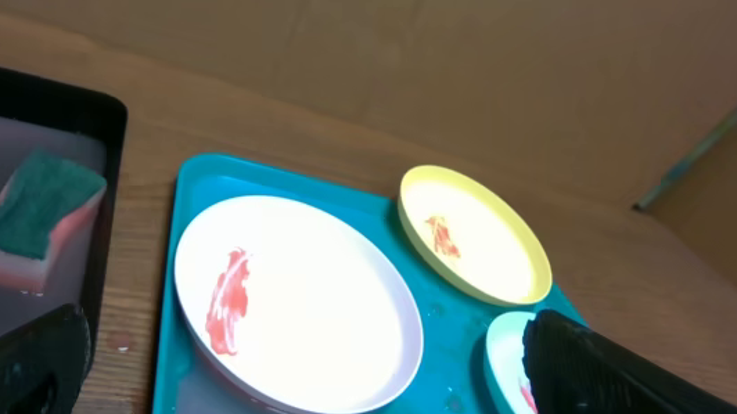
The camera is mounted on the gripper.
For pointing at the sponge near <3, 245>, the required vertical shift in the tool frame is down.
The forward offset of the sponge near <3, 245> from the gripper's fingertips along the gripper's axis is 12 centimetres.
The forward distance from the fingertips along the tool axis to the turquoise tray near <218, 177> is 30 centimetres.
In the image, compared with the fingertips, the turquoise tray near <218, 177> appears higher.
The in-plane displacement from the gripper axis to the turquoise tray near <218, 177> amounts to 8 centimetres left and 12 centimetres down.
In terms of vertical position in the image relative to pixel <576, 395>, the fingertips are further up.
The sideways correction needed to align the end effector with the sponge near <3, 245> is 16 centimetres left.
